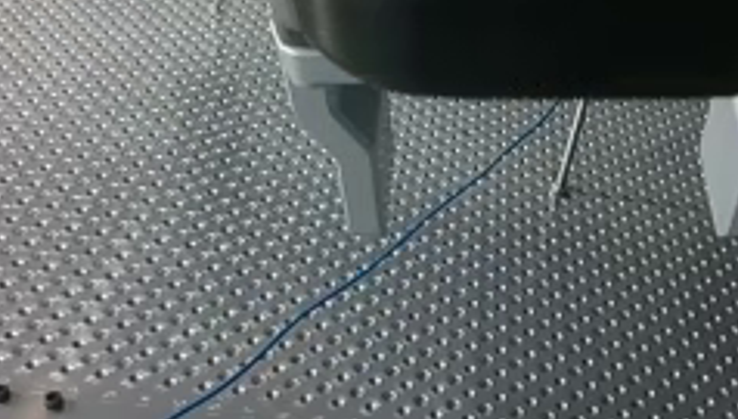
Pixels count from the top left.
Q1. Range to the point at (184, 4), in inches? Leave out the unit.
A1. 37.0

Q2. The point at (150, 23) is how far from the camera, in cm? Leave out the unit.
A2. 90.4

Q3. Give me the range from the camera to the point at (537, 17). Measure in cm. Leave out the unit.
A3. 9.0

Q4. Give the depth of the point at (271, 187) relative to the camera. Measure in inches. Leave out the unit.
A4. 28.9

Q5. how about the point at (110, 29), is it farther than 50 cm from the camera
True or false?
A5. True

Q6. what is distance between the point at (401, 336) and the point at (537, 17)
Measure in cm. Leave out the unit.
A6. 54.5

